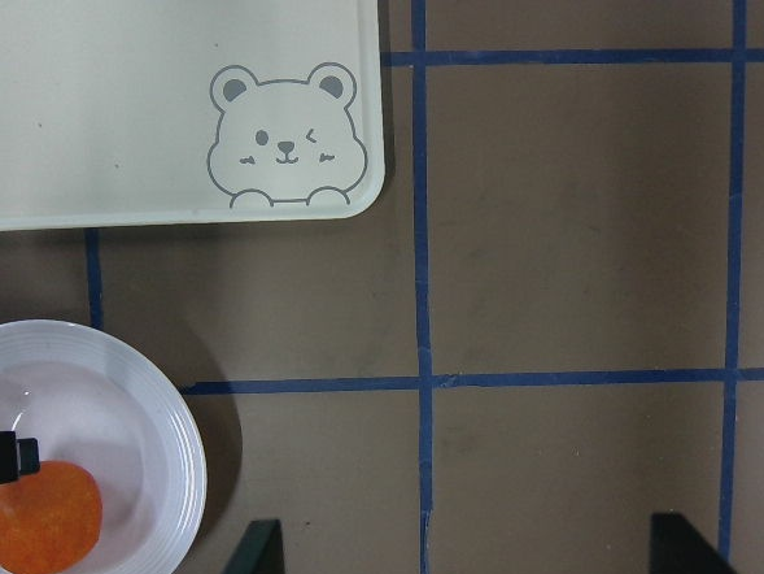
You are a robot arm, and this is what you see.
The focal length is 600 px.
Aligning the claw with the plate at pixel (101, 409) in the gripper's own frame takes 24.9cm to the left and 4.8cm down.
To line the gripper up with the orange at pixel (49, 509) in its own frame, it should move 26.3cm to the left and 10.4cm down.
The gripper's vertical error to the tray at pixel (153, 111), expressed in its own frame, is 17.2cm up.
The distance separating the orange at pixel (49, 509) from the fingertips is 36.9cm.
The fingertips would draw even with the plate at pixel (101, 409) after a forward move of 28.7cm.
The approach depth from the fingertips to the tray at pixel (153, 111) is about 29.8cm.
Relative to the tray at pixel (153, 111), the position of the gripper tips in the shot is lower.
